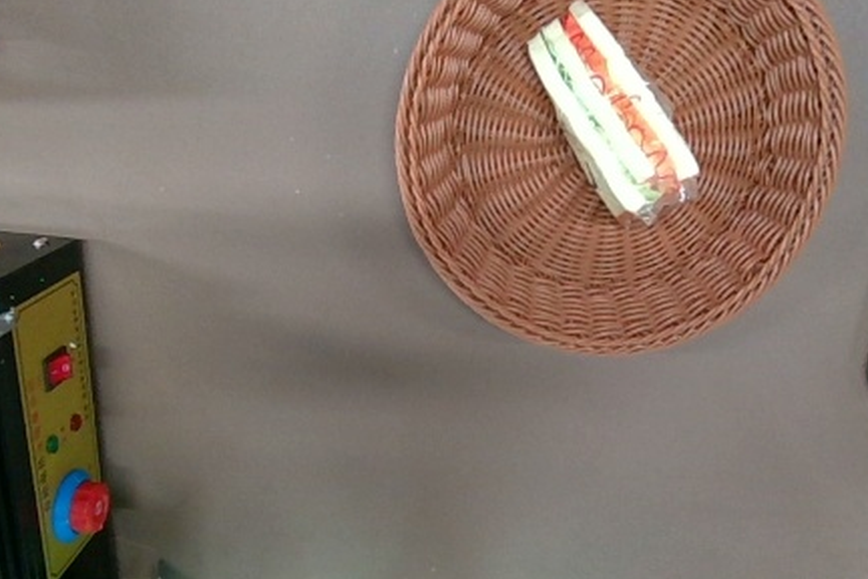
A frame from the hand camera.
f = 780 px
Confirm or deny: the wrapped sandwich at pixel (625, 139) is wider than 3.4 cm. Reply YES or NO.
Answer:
YES
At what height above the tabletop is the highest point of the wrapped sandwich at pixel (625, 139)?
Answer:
Approx. 13.2 cm
